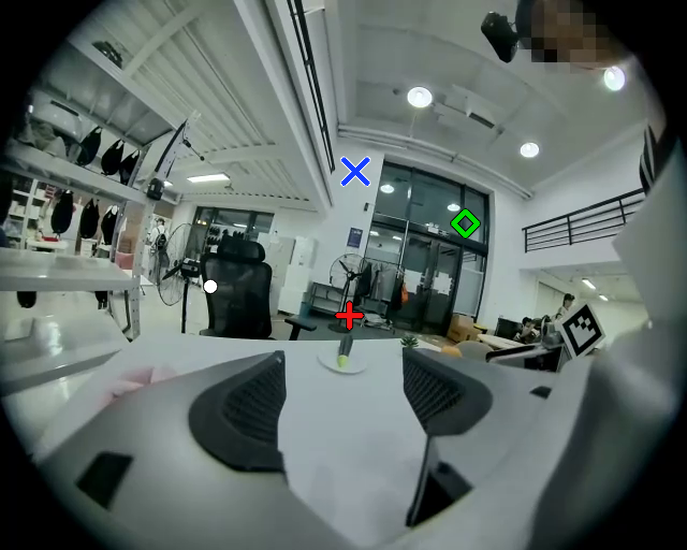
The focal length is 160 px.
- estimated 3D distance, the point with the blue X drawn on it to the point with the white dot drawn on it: 403 centimetres
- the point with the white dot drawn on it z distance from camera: 77 centimetres
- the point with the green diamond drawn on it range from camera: 374 centimetres
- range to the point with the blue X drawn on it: 363 centimetres
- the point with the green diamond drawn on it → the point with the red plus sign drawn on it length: 399 centimetres
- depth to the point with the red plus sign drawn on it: 342 centimetres
